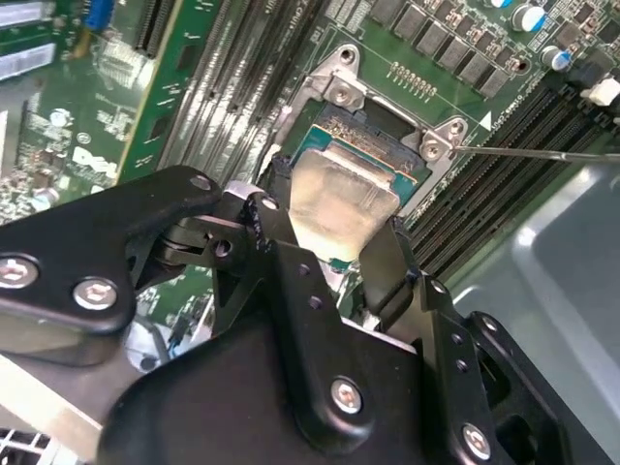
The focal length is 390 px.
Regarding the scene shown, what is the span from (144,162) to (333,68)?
8.5 cm

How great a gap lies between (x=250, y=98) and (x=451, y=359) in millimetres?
123

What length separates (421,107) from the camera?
6.24 inches

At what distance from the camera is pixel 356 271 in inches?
8.21

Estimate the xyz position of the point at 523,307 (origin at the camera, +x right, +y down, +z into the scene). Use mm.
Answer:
(98, 35, 174)

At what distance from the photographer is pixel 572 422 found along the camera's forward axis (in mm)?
87

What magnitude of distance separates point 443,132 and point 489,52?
0.03 m

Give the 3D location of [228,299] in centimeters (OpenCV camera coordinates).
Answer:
(-2.1, 1.8, 10.2)

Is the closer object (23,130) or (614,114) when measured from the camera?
(614,114)

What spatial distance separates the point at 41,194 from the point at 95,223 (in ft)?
0.47

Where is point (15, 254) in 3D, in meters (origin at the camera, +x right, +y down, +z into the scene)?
(-0.046, 0.004, 0.059)

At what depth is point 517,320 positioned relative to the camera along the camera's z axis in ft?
0.57

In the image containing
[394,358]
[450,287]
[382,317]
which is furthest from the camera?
[450,287]

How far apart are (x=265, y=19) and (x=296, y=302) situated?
113mm

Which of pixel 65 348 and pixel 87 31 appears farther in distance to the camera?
pixel 87 31

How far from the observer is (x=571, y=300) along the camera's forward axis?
15.7 cm

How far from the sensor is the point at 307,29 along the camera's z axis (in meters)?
0.14

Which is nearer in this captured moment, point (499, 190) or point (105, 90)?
point (105, 90)

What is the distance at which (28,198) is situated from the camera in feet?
0.62

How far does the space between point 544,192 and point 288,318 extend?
0.533ft

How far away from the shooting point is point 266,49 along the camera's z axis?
0.480 ft

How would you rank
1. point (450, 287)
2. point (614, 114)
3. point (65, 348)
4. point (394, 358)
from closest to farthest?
point (65, 348) < point (394, 358) < point (614, 114) < point (450, 287)

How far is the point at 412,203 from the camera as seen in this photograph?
0.18 meters
